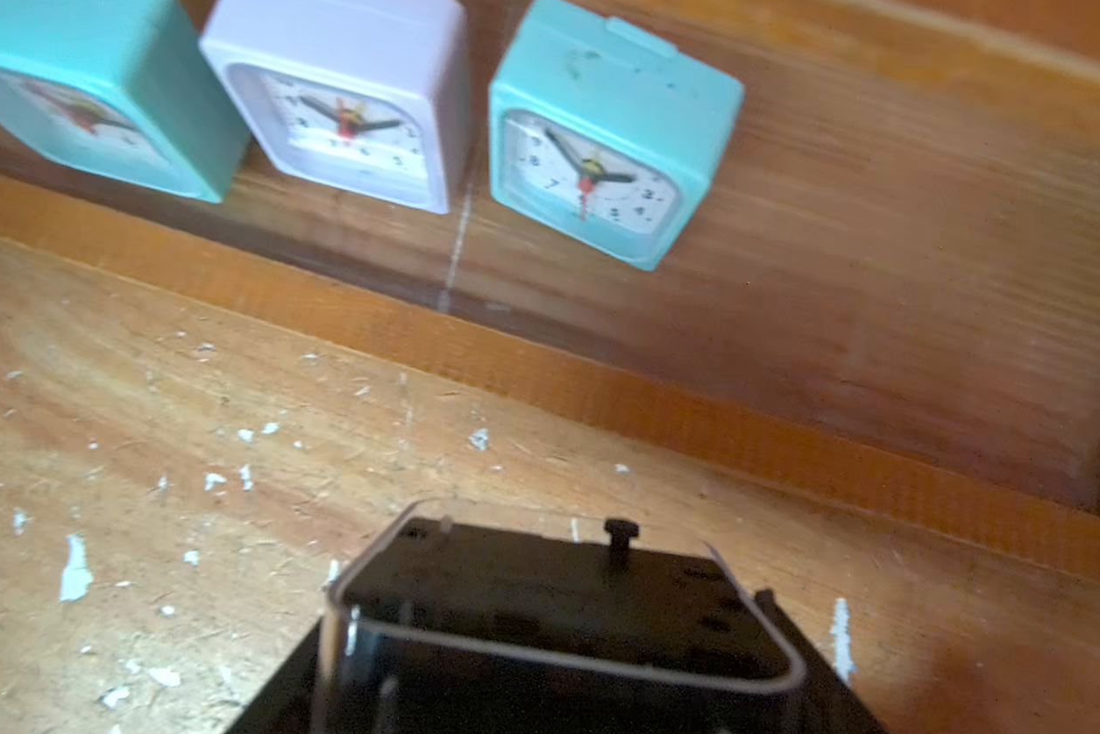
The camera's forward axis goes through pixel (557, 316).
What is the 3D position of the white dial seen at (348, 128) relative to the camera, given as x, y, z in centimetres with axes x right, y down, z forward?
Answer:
-5.6, -4.5, 16.4
